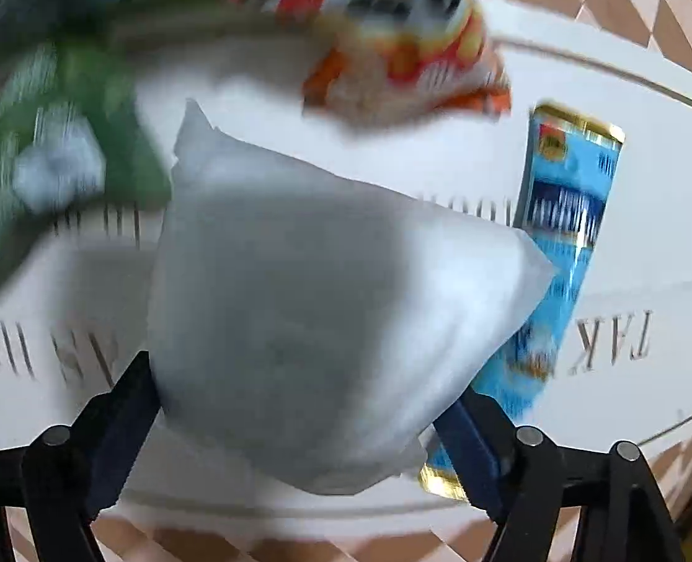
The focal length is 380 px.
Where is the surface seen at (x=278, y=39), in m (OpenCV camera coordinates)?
(-0.031, -0.124, 0.166)

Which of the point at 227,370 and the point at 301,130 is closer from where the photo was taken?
the point at 227,370

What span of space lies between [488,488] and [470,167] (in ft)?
0.529

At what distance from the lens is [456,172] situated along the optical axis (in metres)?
0.190

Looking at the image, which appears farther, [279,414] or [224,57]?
[224,57]

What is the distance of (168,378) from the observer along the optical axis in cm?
10.3

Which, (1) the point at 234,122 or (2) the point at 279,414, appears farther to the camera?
(1) the point at 234,122

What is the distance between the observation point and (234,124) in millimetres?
173

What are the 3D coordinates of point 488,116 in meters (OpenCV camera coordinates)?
(0.080, -0.086, 0.184)

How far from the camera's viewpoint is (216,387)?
101 mm

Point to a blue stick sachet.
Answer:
[562, 237]

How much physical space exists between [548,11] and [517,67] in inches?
2.29

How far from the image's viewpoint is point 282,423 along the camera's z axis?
3.92 inches

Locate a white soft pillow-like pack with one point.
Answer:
[326,293]

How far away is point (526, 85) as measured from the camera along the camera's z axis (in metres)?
0.183

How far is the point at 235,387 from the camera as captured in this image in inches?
3.96

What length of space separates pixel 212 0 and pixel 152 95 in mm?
60

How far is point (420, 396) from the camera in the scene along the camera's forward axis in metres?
0.095

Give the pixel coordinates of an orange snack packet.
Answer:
[407,64]
